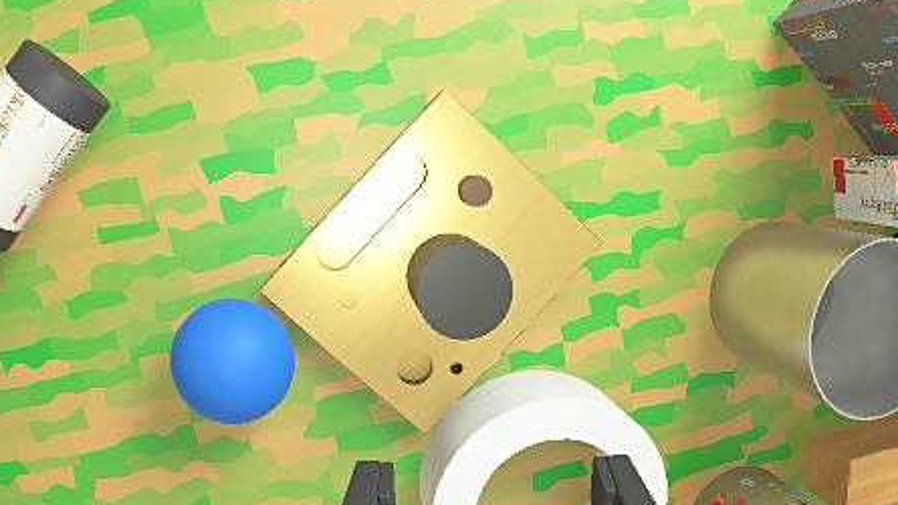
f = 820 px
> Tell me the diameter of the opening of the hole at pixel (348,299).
0.008 m
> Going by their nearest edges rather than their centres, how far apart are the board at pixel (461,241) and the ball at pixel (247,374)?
0.005 m
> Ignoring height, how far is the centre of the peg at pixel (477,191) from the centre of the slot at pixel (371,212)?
0.048 m
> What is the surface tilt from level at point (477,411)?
90°
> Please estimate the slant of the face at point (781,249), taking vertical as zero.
1°
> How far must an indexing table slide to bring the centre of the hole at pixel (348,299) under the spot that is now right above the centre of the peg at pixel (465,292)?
0.048 m
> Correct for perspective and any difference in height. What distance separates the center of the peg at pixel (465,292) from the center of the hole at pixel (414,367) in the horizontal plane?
0.047 m
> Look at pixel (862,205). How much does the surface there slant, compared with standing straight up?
0°
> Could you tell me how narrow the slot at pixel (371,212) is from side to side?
0.018 m
